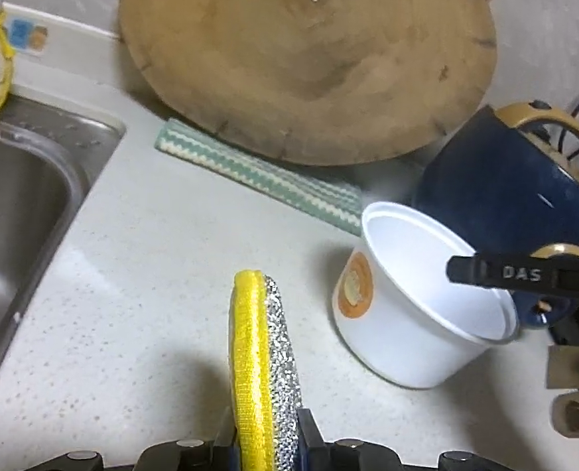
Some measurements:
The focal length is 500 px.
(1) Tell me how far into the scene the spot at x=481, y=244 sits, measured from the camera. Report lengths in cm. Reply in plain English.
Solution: The camera is 43.3 centimeters from the spot at x=481, y=244.
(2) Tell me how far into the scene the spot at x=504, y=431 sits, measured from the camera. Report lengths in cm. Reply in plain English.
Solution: The camera is 36.7 centimeters from the spot at x=504, y=431.
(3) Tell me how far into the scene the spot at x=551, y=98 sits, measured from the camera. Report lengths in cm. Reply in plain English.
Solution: The camera is 58.1 centimeters from the spot at x=551, y=98.
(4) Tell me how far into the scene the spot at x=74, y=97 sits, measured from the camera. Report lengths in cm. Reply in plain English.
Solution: The camera is 48.0 centimeters from the spot at x=74, y=97.
